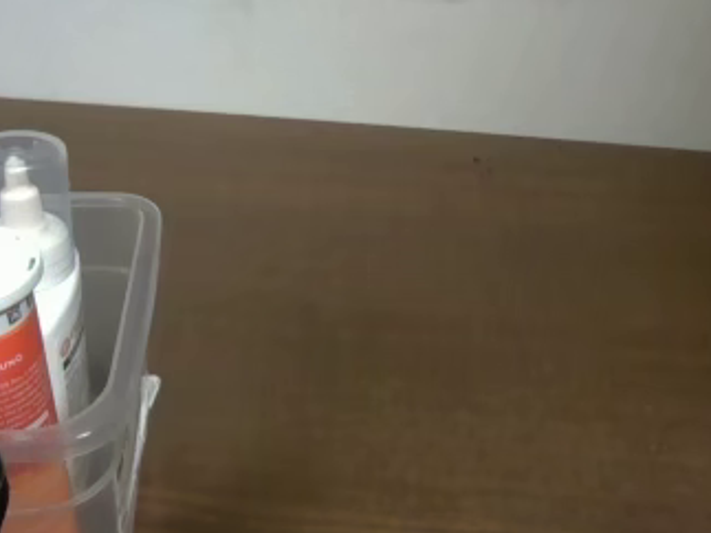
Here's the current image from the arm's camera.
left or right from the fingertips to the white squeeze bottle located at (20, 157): Left
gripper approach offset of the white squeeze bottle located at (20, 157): 0.13 m
